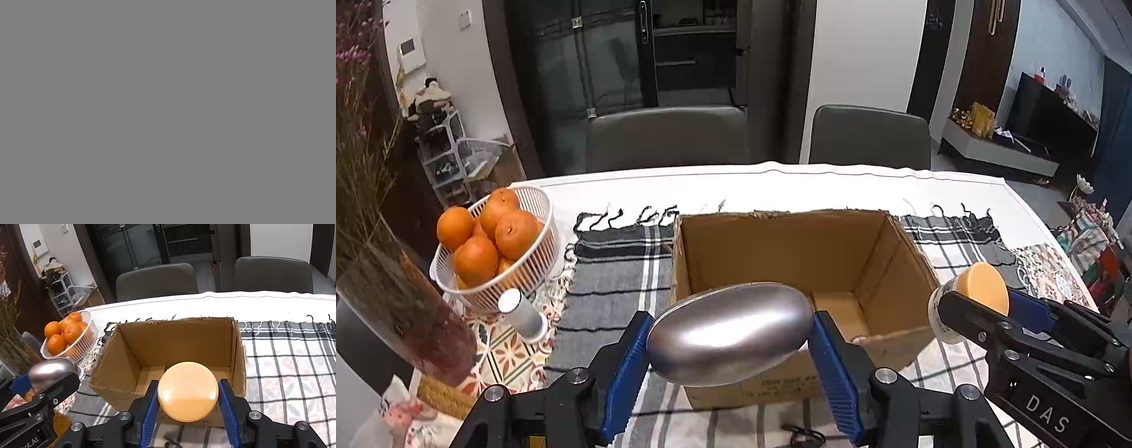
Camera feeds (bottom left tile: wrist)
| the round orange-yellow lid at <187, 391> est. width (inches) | 1.5 |
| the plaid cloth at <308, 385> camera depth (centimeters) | 30.2 |
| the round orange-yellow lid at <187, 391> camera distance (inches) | 4.0 |
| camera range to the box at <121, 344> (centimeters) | 32.5 |
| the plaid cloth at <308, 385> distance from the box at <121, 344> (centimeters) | 42.5 |
